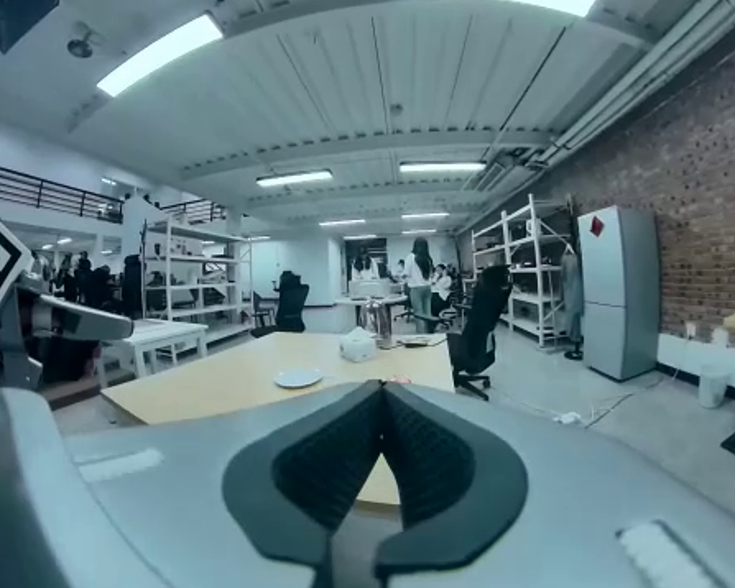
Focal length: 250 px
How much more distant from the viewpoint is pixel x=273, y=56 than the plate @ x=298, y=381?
2.2 feet.
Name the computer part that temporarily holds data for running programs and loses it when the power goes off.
RAM
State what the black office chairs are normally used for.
Sitting at a desk or table
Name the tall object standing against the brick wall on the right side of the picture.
It is a silver-grey refrigerator with two doors.
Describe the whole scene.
This is a large indoor workspace with a high white ceiling, long ceiling lights and a brick wall on the right. A light wooden table stands in front of the gripper, with shelving racks and office chairs around it. Several people are gathered in the background.
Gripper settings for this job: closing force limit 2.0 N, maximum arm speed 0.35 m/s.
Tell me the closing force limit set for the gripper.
The closing force limit is set to 2.0 N.
